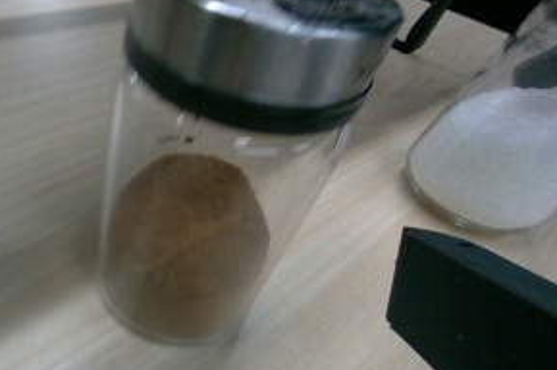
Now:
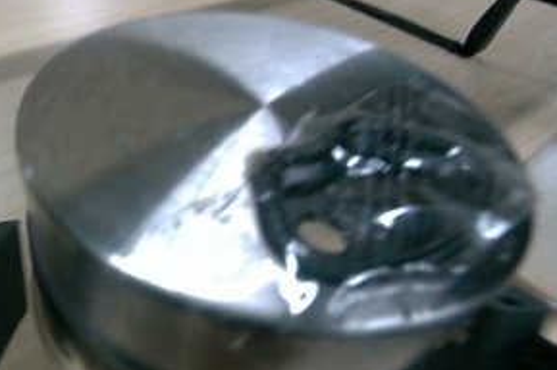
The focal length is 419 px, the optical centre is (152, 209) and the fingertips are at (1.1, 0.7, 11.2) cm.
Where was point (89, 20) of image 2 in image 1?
out of view
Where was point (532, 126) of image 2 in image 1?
[448, 101]
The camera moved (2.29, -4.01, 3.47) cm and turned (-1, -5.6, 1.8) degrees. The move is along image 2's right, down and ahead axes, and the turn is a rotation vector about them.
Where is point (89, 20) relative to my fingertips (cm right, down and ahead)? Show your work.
In image 1: out of view, so can't triangulate
Estimated depth ≈ 31.6 cm
Right of the camera ≈ -4.8 cm
Down from the camera ≈ -14.4 cm
From the fingertips = (right, down, depth) − fingertips = (-4.8, -14.4, 31.6) − (1.1, 0.7, 11.2) = (-5.9, -15.1, 20.4) cm
Would the fingertips close on that exact spot? no
